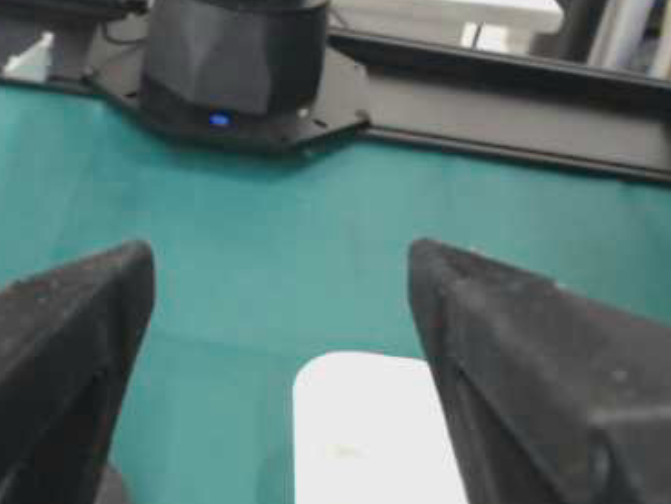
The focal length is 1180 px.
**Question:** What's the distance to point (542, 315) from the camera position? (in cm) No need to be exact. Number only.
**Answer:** 9

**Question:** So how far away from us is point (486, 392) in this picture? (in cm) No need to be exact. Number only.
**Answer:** 9

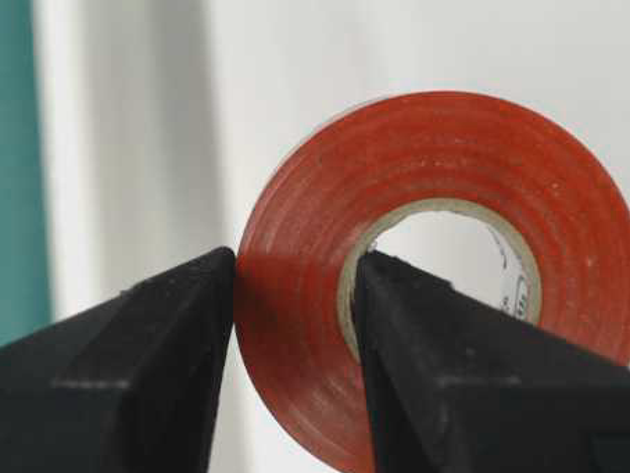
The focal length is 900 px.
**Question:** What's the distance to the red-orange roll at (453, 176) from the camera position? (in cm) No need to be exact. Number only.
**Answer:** 15

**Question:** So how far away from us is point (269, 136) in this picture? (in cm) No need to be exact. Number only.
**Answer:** 24

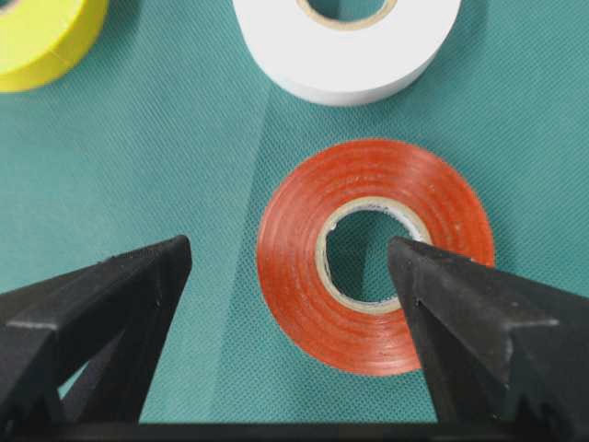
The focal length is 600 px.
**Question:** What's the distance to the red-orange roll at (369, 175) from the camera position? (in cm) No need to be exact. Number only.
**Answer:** 19

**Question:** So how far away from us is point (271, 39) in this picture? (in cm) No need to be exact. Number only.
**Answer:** 19

